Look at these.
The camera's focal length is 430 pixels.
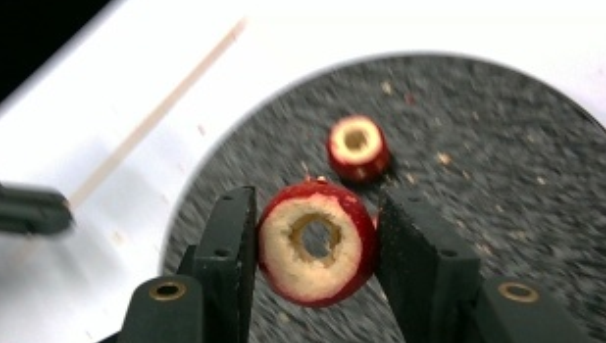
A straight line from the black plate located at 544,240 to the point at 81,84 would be 40.2 centimetres long.
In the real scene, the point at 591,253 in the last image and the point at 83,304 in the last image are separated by 26.2 centimetres, point to point.
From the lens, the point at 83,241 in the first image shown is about 28.2 centimetres away.
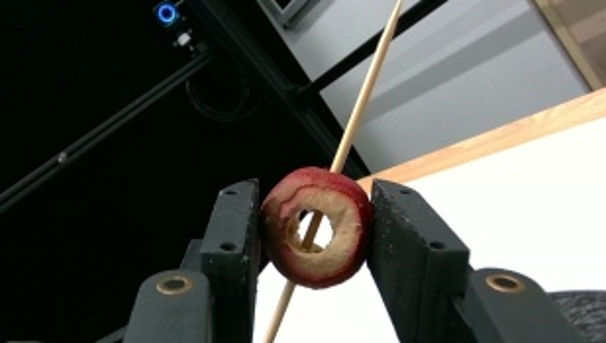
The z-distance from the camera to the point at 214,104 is 152.4 centimetres.
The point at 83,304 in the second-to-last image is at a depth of 25.2 centimetres.
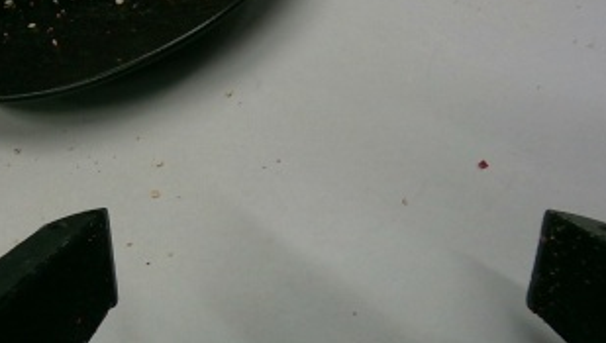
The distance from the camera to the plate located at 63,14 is 21.2 centimetres.
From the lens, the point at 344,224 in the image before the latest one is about 9.6 centimetres away.
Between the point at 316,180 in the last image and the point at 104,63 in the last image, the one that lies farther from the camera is the point at 104,63 in the last image.
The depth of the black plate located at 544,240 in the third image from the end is 16.7 centimetres.
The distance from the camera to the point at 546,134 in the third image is 13.4 centimetres.
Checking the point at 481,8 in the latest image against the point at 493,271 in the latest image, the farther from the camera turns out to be the point at 481,8 in the latest image.
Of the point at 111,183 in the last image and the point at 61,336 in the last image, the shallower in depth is the point at 61,336 in the last image.
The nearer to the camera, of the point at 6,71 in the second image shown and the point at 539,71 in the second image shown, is the point at 6,71 in the second image shown.
